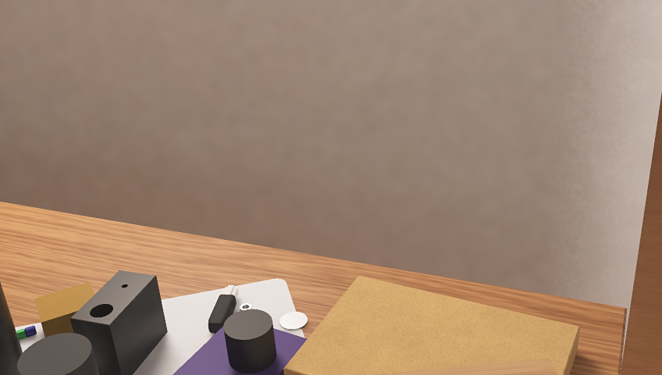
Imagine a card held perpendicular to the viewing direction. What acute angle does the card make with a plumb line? approximately 27°
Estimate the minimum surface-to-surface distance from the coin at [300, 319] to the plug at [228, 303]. approximately 1.7 inches
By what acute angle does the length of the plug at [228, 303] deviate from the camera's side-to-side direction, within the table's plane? approximately 83°
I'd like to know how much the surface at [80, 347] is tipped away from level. approximately 0°
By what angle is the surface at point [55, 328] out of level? approximately 90°
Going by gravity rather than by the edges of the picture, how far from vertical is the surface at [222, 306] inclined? approximately 89°
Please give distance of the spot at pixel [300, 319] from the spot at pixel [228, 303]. approximately 2.5 inches
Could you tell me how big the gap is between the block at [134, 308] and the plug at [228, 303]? approximately 1.4 inches
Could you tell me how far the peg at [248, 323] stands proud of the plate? approximately 1.2 inches
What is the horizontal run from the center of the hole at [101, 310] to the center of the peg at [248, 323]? approximately 4.5 inches
